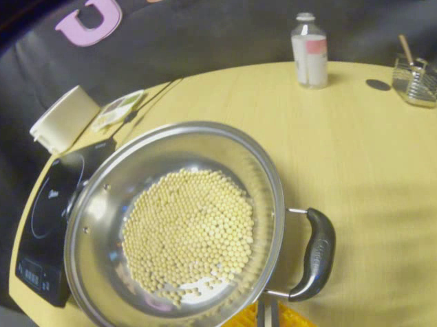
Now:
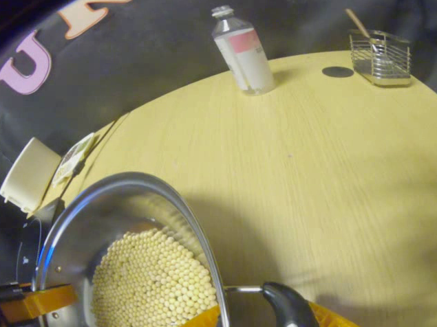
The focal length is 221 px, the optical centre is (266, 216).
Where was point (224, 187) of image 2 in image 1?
[283, 151]
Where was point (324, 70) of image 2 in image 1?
[367, 81]
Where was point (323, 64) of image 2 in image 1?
[367, 75]
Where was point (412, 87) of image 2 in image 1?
[435, 110]
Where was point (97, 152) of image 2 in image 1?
[149, 107]
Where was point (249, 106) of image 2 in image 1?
[303, 97]
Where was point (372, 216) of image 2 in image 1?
[388, 189]
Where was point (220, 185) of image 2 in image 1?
[280, 149]
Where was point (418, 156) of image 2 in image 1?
[426, 160]
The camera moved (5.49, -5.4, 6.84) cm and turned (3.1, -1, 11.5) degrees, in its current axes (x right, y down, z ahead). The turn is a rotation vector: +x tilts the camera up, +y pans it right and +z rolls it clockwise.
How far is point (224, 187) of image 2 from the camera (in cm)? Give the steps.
Same point in image 1: (283, 151)
Lens distortion: too large to triangulate
Depth ~ 23.1 cm
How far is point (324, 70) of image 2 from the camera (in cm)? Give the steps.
Same point in image 1: (367, 81)
Lens distortion: too large to triangulate
Depth ~ 30.5 cm
